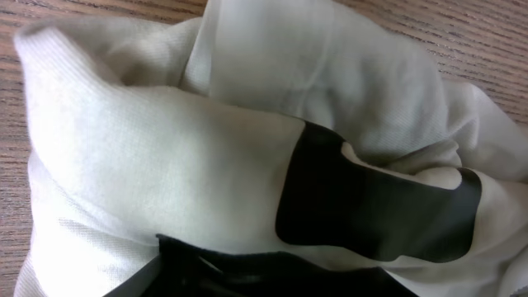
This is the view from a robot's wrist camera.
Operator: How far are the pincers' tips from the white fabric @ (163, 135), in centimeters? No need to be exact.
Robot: 6
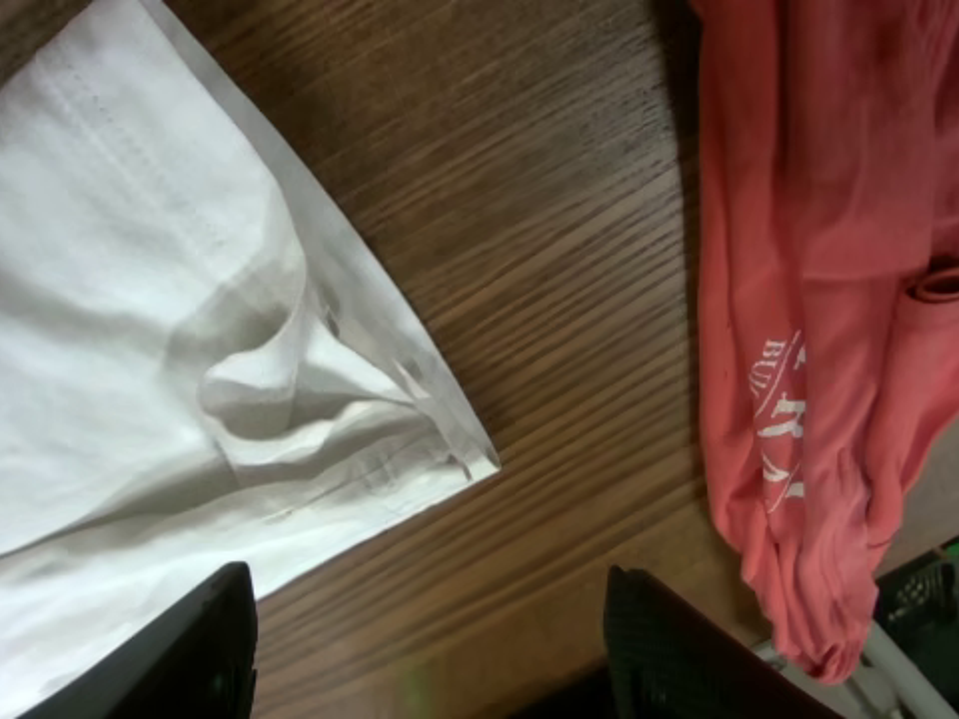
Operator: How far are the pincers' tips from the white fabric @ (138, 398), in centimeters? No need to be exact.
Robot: 12
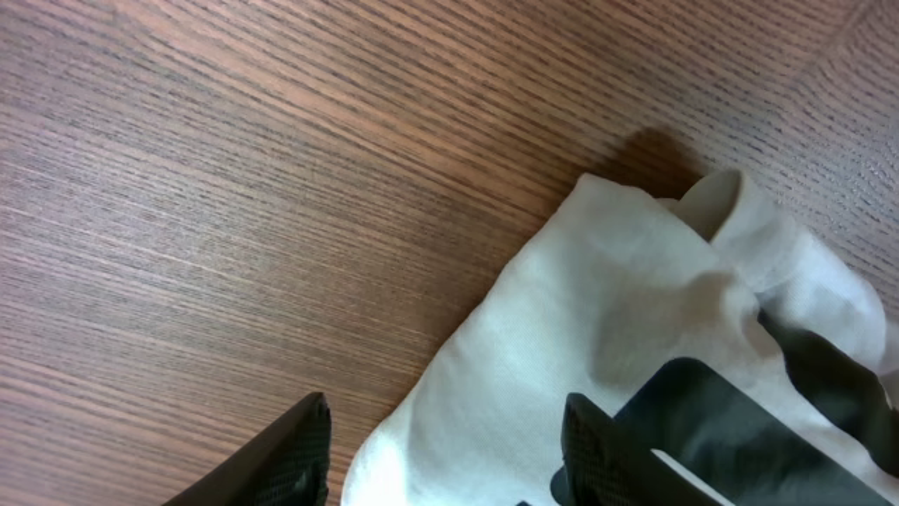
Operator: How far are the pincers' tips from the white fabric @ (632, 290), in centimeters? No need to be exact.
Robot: 6
